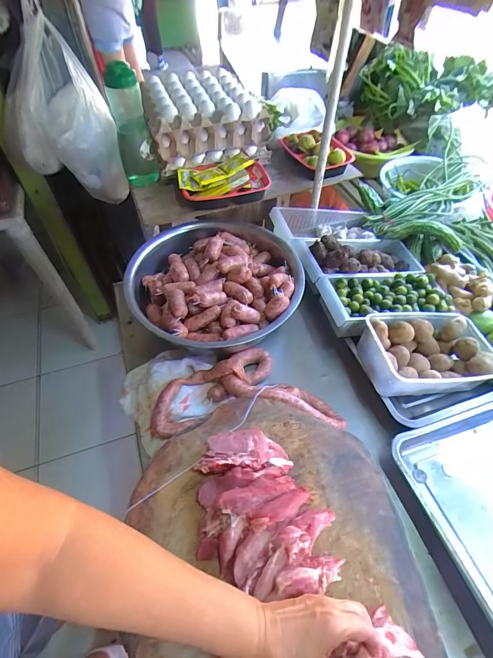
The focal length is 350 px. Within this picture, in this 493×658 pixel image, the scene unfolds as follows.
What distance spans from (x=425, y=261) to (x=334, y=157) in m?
0.356

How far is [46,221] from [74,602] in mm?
1264

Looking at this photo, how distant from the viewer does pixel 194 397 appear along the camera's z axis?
0.681 m

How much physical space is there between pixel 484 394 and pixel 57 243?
142.5cm

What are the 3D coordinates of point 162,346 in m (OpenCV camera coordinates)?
(-0.188, 0.039, 0.779)

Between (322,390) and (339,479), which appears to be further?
(322,390)

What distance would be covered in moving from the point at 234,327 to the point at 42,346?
122.1 centimetres

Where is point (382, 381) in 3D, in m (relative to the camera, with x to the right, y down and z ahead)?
(0.251, 0.096, 0.641)

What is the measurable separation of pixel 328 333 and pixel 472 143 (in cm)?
86.6

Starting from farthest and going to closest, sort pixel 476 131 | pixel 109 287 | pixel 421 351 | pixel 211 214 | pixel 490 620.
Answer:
pixel 109 287, pixel 476 131, pixel 211 214, pixel 421 351, pixel 490 620

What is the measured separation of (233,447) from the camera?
53.0cm

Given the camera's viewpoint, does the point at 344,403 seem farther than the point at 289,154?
No

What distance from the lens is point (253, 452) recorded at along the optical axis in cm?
52.5

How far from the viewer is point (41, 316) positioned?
154.6cm

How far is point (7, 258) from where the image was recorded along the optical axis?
5.193ft

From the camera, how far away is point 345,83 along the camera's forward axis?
1161 millimetres

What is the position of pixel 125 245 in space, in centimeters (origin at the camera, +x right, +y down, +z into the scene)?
(-44.2, -30.4, 127.2)

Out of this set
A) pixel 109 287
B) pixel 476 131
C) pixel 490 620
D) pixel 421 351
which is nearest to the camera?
pixel 490 620

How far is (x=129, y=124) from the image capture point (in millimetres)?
827

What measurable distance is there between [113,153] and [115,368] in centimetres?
90.7

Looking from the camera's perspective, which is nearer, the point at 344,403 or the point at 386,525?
the point at 386,525

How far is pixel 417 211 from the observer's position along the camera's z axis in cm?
91.3

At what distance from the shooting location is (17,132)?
92.8 cm
